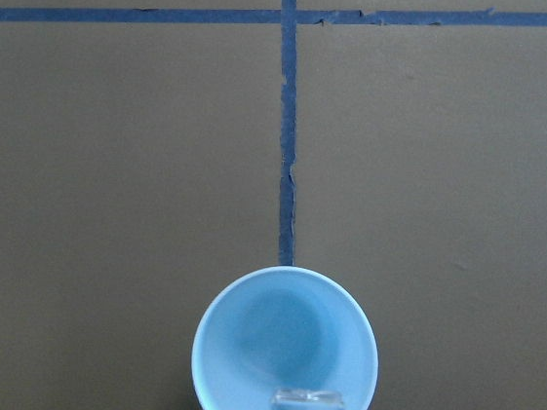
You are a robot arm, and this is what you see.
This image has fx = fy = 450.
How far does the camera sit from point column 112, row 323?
Its depth is about 10.5 inches.
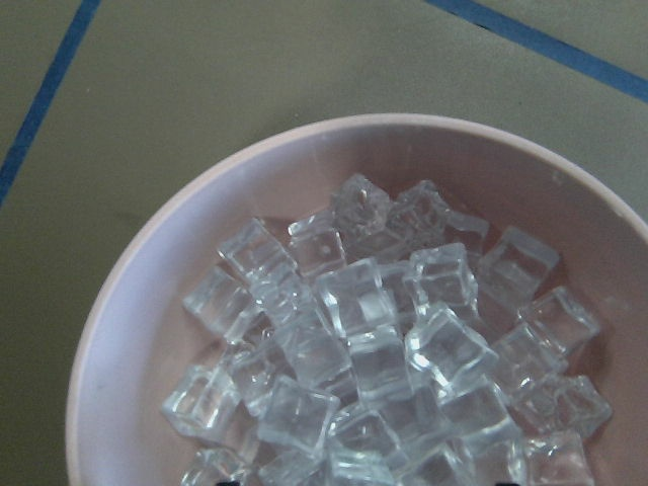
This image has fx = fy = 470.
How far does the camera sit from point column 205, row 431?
Its depth is about 7.7 inches.
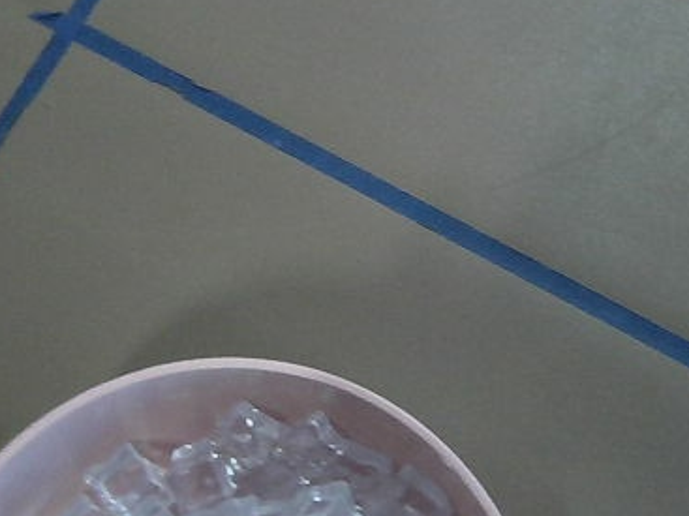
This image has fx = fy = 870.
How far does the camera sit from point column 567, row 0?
Its depth is about 15.9 inches.
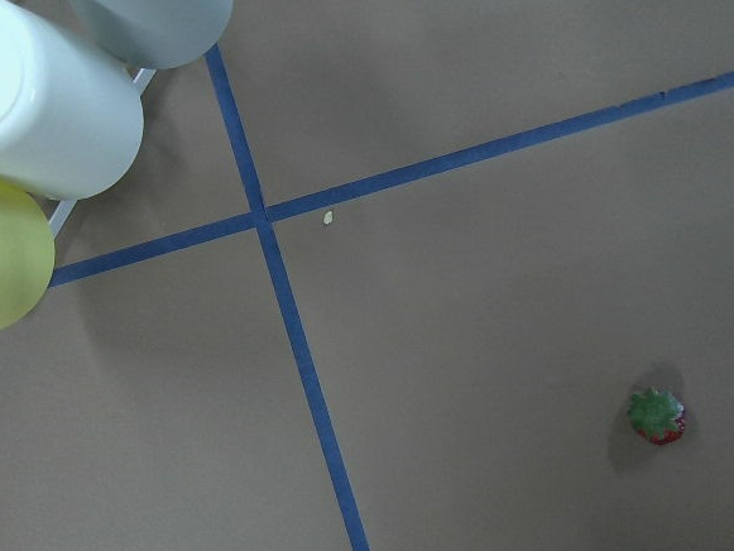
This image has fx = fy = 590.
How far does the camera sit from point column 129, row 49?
Its depth is about 10.3 inches.
